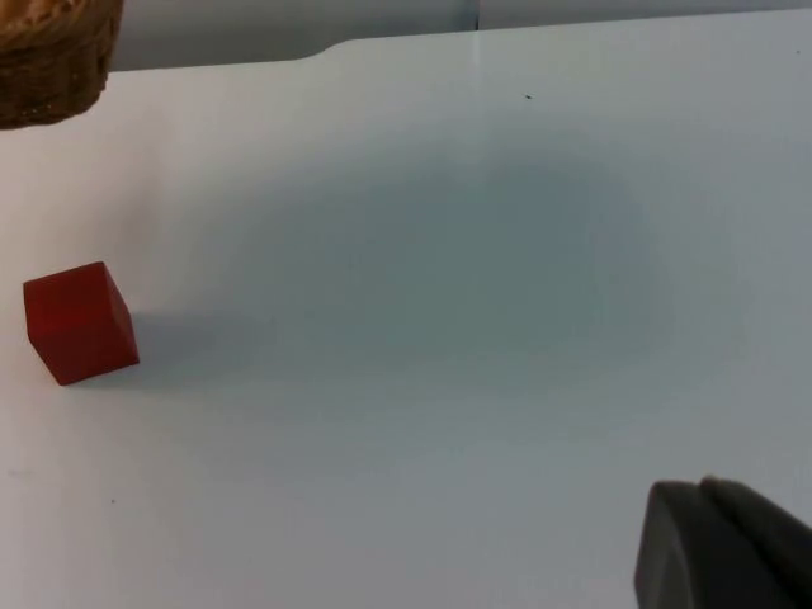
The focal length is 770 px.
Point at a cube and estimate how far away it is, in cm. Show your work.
Position in the image: (80, 324)
Edges: (63, 272), (93, 376)
Apparent size = √((93 - 63)² + (376 - 272)²) = 108 px
True size ≈ 6.7 cm
Distance from the camera = focal length · true size / apparent size = 770 · 6.7 / 108 = 47.8 cm
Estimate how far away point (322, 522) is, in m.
0.421
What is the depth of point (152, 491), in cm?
43.8
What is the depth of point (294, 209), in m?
0.589
